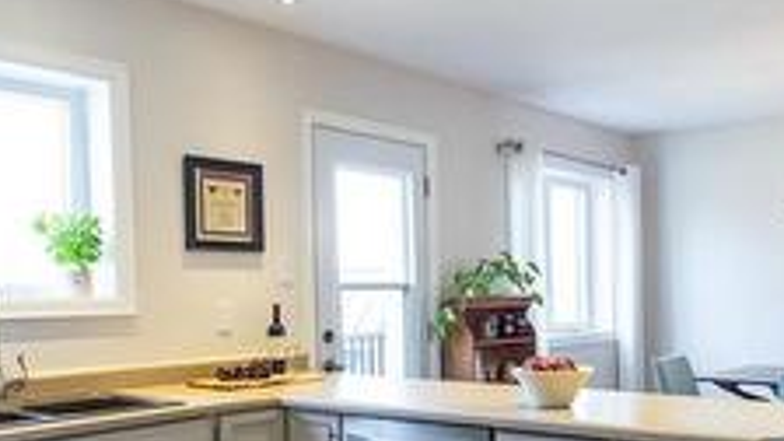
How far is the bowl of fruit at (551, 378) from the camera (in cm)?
242.0
